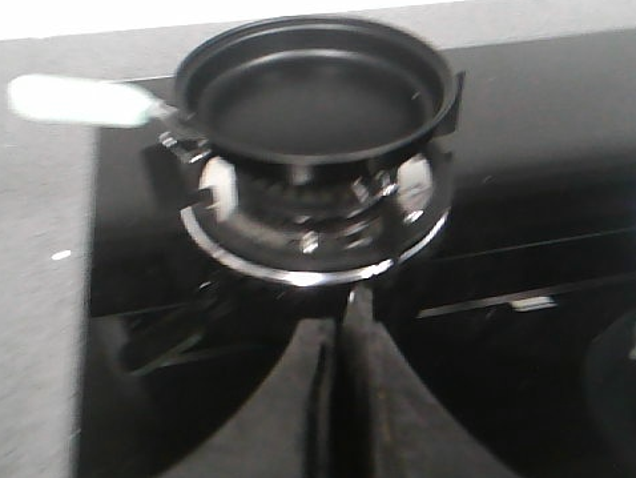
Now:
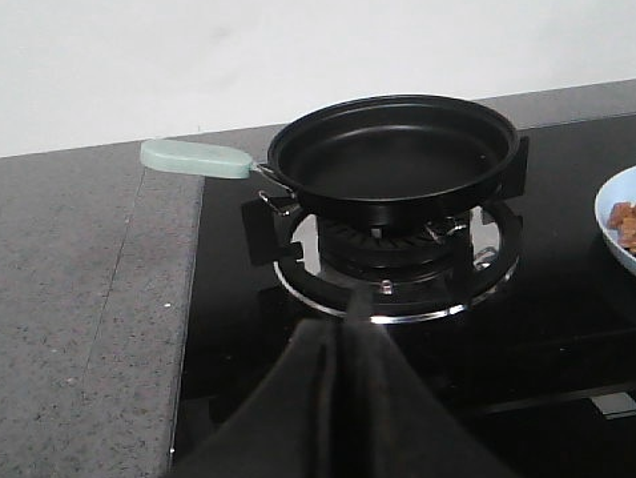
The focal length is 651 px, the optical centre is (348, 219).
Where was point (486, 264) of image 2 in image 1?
[415, 213]
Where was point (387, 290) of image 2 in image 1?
[310, 246]
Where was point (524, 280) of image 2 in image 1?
[455, 226]
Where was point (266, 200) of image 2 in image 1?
[170, 146]
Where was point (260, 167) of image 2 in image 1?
[162, 109]
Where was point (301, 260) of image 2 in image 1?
[211, 206]
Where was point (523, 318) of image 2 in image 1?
[450, 276]
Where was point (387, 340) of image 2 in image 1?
on the gripper
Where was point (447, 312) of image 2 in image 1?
[374, 269]
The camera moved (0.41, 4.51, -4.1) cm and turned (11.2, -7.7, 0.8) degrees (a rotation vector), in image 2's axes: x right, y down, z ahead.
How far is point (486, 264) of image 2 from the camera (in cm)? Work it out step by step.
Same point in image 1: (415, 213)
Lens distortion: small
With the camera's turn undone = (415, 213) rotated by (-11.2, 7.7, -0.8) degrees = (508, 342)
Parallax in y = 342 - 264 = 78 px
Pixels from centre = 342 - 219 = 123 px
Depth = (focal length · move down - pixels from centre · move ahead) / parallax = (651 · 4.51 - 123 · (-4.1)) / 78 = (2936.01 - (-504.3)) / 78 = 3440.31 / 78 = 44.1 cm
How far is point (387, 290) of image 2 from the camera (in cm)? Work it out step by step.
Same point in image 1: (310, 246)
Lens distortion: small
With the camera's turn undone = (310, 246) rotated by (-11.2, 7.7, -0.8) degrees = (399, 376)
Parallax in y = 376 - 290 = 86 px
Pixels from centre = 376 - 219 = 157 px
Depth = (focal length · move down - pixels from centre · move ahead) / parallax = (651 · 4.51 - 157 · (-4.1)) / 86 = (2936.01 - (-643.7)) / 86 = 3579.71 / 86 = 41.6 cm
